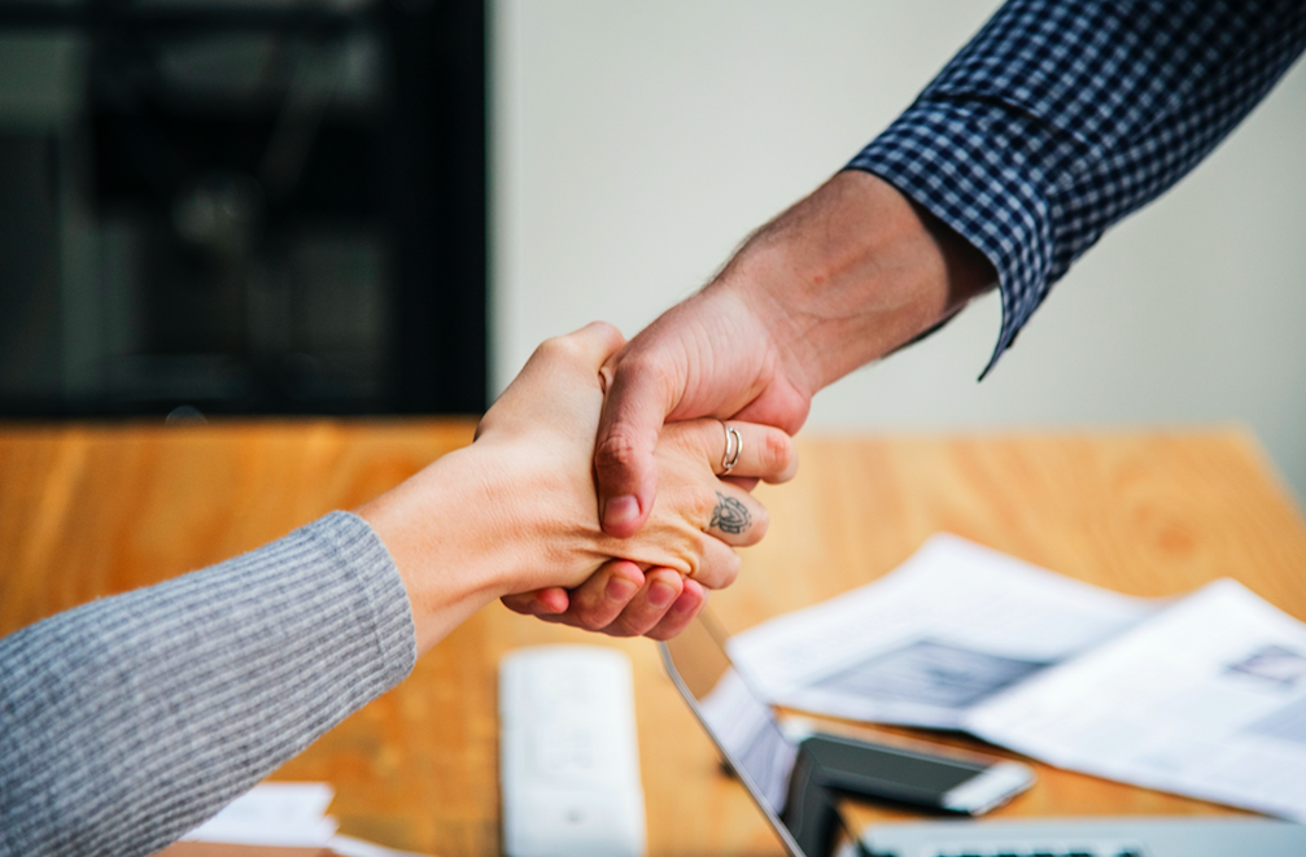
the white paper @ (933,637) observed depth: 118.4 centimeters
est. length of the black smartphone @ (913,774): 12.4 centimeters
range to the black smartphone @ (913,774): 103.2 centimeters
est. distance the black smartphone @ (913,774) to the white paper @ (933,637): 16.6 centimeters
